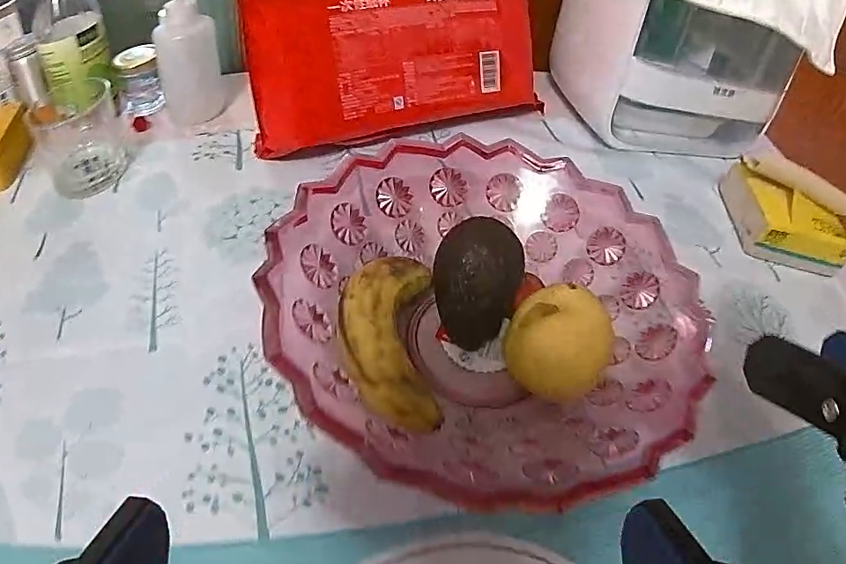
[request] what's the real distance the red cup package @ [393, 62] to the yellow tissue pack @ [790, 220]
a. 27.9 cm
b. 40.1 cm
[reply] b
[request] How much does the dark avocado @ [477, 278] measure along its longest side?
a. 8.3 cm
b. 1.8 cm
c. 3.9 cm
d. 17.5 cm
[reply] a
[request] The yellow pear @ [560, 339] — how wide is it in reality?
a. 6.6 cm
b. 12.8 cm
[reply] a
[request] distance camera the dark avocado @ [477, 278]
a. 5.9 cm
b. 18.1 cm
c. 31.8 cm
d. 10.3 cm
[reply] c
[request] Which of the two, the banana @ [378, 326] or the white appliance @ [684, 26], is further from the camera?
a. the banana
b. the white appliance
[reply] b
[request] The red cup package @ [393, 62] and the yellow pear @ [560, 339]: which is further from the camera?
a. the red cup package
b. the yellow pear
[reply] a
[request] need width of the dark avocado @ [477, 278]
a. 5.5 cm
b. 3.6 cm
c. 2.4 cm
d. 1.6 cm
[reply] a
